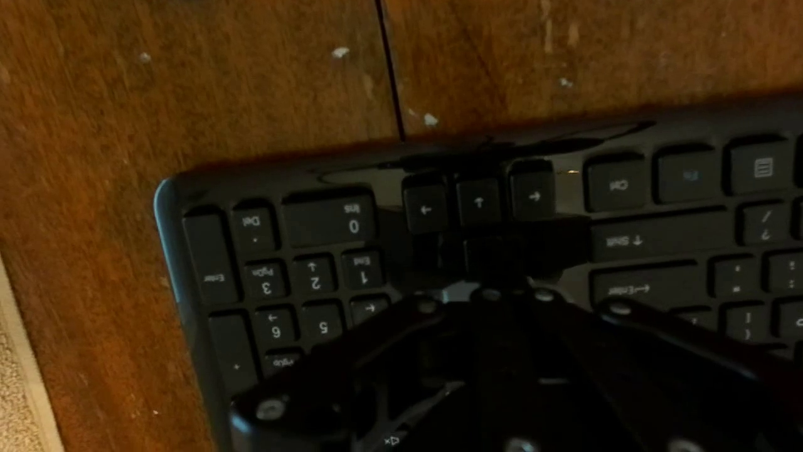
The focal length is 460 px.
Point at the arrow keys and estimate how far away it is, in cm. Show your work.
Position in the image: (480, 201)
Edge pixels: (476, 179), (482, 222)
Apparent size = sqrt((482 - 476)**2 + (222 - 179)**2) = 43 px
True size ~ 1.6 cm
Depth = focal length * true size / apparent size = 460 * 1.6 / 43 = 17.1 cm
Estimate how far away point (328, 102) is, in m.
0.172
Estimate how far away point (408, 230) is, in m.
0.169
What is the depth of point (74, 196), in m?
0.188
